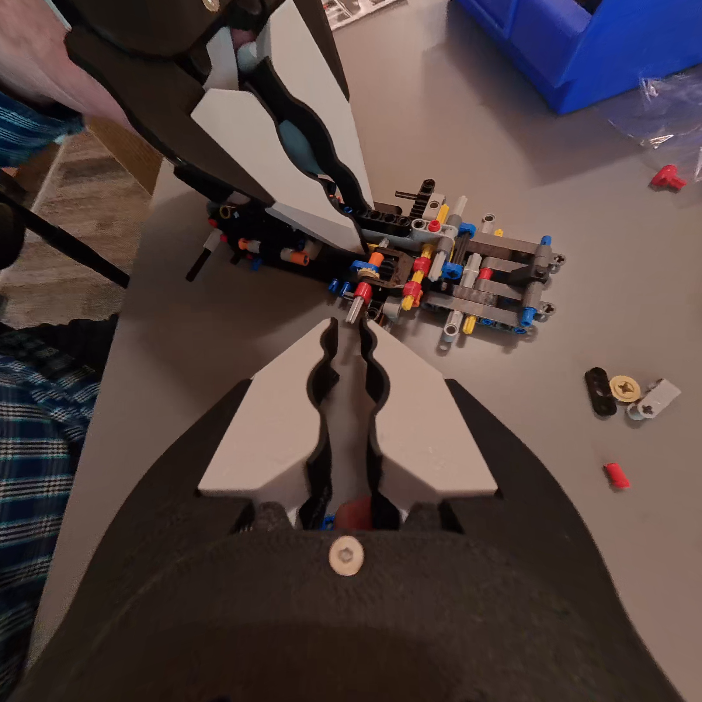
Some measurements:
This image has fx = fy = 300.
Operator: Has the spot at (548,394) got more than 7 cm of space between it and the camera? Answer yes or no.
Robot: yes
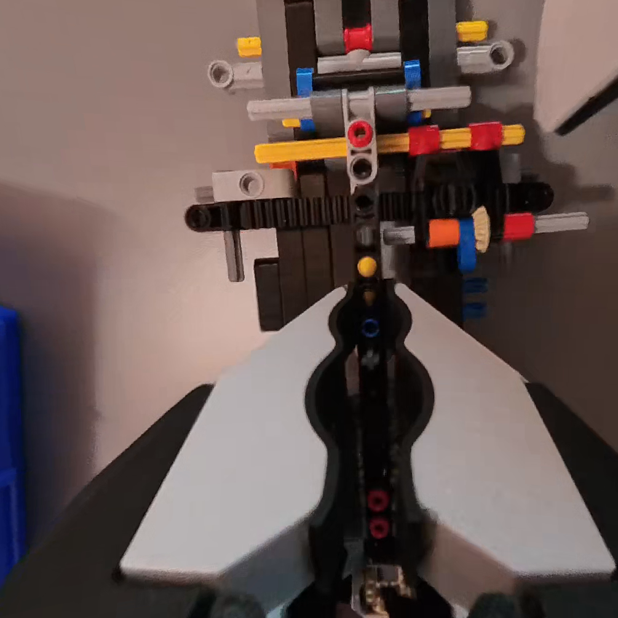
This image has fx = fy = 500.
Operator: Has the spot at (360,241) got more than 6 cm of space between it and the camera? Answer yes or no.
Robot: yes
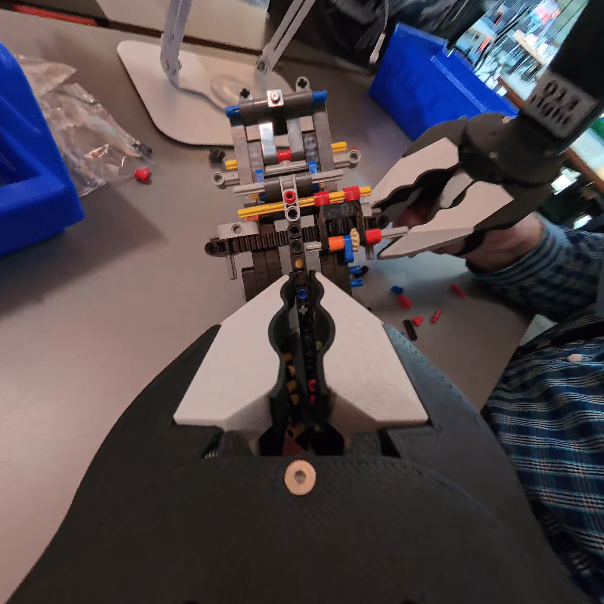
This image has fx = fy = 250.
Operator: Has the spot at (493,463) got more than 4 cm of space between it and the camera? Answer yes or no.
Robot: yes
